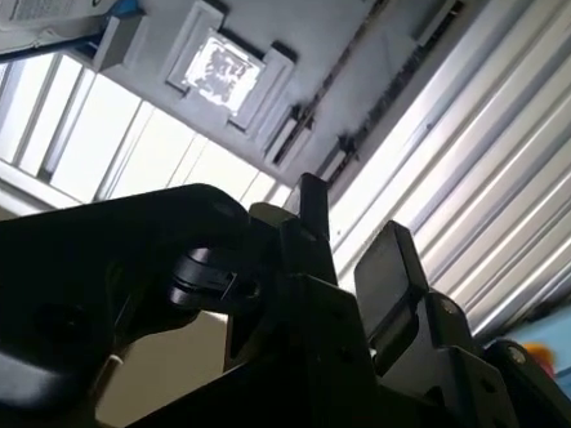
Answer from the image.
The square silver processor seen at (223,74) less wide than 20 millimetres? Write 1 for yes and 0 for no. 0
